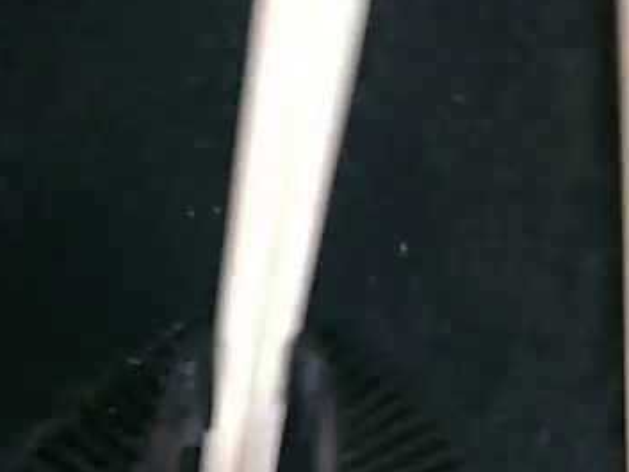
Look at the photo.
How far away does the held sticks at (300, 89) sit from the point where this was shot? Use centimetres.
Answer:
10.2 centimetres
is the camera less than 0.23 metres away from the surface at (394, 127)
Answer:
yes
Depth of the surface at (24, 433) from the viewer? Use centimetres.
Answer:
12.4 centimetres
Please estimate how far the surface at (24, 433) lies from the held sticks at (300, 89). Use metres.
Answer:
0.069 metres
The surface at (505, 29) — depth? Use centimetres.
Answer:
10.0 centimetres
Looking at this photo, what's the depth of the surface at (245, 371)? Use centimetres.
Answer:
11.6 centimetres
